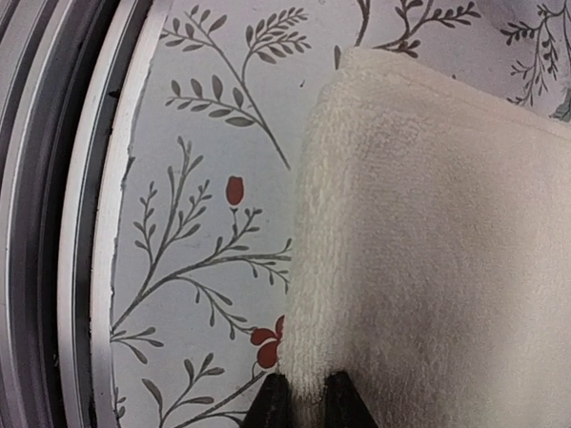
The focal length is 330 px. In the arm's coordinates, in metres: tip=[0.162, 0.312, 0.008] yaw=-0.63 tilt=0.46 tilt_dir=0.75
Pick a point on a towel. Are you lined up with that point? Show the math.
Towel: at (447, 273)
Going straight down, the gripper lands at: (305, 381)
Offset right in the picture ≈ 0.047 m
Offset up in the picture ≈ 0.033 m
Picture right, in the arm's axes = (cos(yaw), sin(yaw)) = (cos(-0.63), sin(-0.63)) = (0.808, -0.589)
Picture up, in the arm's axes = (-sin(yaw), cos(yaw)) = (0.589, 0.808)
Move = offset right × picture right + offset up × picture up = 0.047 × (0.808, -0.589) + 0.033 × (0.589, 0.808) = (0.057, -0.001) m
Target = tip + move = (0.162, 0.312) + (0.057, -0.001) = (0.219, 0.311) m
Length of the move = √(0.057² + (-0.001)²) = 0.057 m
Lined up (within 0.02 m)? 0.057 ≥ 0.02, so no
